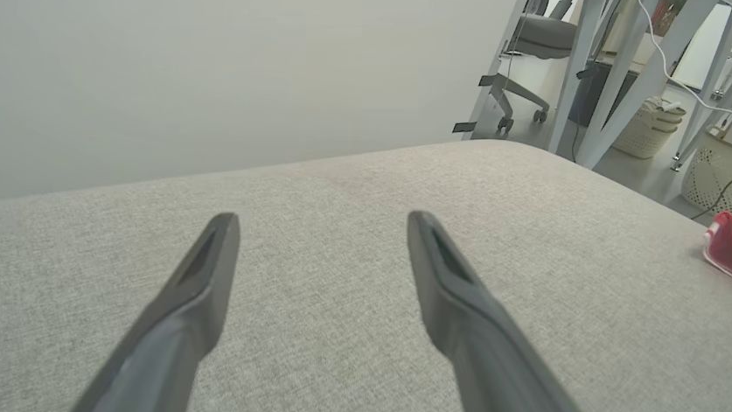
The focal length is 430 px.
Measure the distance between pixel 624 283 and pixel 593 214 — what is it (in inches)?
4.70

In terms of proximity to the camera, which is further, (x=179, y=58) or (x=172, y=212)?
(x=179, y=58)

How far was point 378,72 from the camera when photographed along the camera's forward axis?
0.653 m

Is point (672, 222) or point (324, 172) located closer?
point (324, 172)

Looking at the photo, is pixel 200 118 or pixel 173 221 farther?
pixel 200 118

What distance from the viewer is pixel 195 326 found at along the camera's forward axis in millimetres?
74

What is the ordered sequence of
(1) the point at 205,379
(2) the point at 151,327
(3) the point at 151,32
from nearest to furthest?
1. (2) the point at 151,327
2. (1) the point at 205,379
3. (3) the point at 151,32

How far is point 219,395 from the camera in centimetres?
15.7

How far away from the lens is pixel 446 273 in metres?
0.088

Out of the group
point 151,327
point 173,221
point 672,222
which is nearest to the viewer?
point 151,327

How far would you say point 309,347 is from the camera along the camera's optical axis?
19.0cm

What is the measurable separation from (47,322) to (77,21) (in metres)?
0.346

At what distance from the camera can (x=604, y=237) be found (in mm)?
384

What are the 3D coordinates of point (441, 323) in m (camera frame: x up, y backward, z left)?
(-0.022, -0.084, -0.014)

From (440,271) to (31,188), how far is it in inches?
19.84

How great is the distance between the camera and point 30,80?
371mm

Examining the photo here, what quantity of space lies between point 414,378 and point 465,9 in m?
0.654

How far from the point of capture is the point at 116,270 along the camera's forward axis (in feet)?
0.650

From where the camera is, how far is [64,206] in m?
0.241

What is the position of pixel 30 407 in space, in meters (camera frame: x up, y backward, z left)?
(-0.070, -0.131, 0.115)

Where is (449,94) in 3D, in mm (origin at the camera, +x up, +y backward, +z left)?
(202, -787, -147)

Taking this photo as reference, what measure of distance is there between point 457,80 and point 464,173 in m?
0.392

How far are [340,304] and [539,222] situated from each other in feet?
0.734
